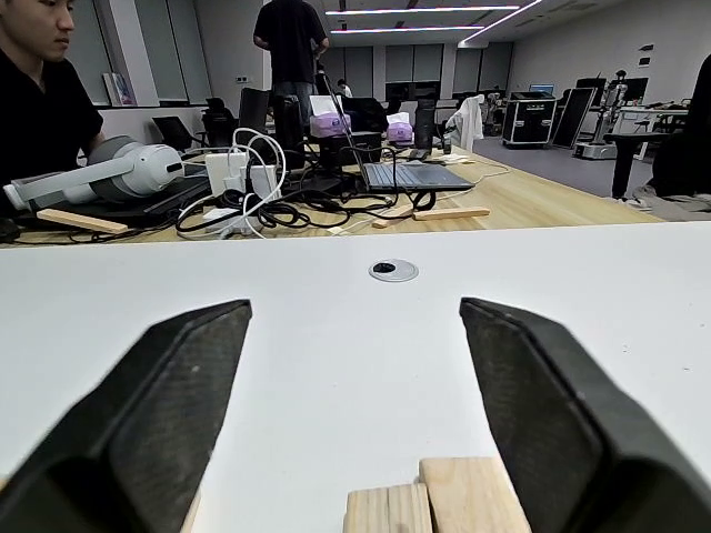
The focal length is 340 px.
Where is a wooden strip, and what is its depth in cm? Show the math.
Position in the image: (87, 222)
Edge pixels: (38, 212), (126, 231)
Size in pixels = sqrt((126 - 38)^2 + (231 - 212)^2) = 90 px
Physical size: about 14.7 cm
Depth = focal length * physical size / size in pixels = 340 * 14.7 / 90 = 55.5 cm
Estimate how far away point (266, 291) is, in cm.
35.5
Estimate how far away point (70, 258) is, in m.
0.448
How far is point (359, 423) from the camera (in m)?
0.208
